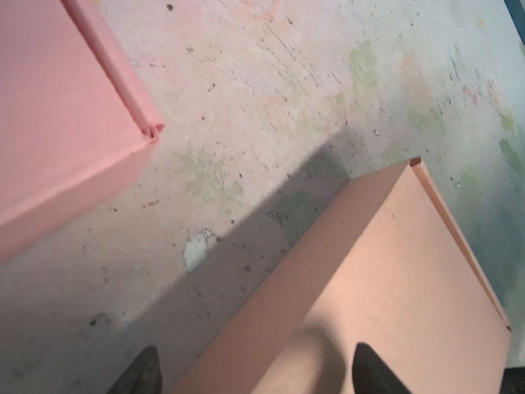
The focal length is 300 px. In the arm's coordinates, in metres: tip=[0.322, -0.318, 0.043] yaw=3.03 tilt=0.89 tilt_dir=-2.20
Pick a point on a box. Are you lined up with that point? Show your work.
Box: pixel (379, 279)
Spot straight below the gripper: (251, 359)
Error right in the image ≈ 0.050 m
Error up in the image ≈ 0.022 m
Image right, in the arm's axes = (cos(yaw), sin(yaw)) = (cos(3.03), sin(3.03)) = (-0.994, 0.111)
Image up, in the arm's axes = (-sin(yaw), cos(yaw)) = (-0.111, -0.994)
Move = error right · image right + error up · image up = 0.050 · (-0.994, 0.111) + 0.022 · (-0.111, -0.994) = (-0.052, -0.016) m
New position = tip + move = (0.322, -0.318) + (-0.052, -0.016) = (0.270, -0.334) m
Length of the move = √((-0.052)² + (-0.016)²) = 0.054 m
Lined up (within 0.02 m)? 0.054 ≥ 0.02, so no
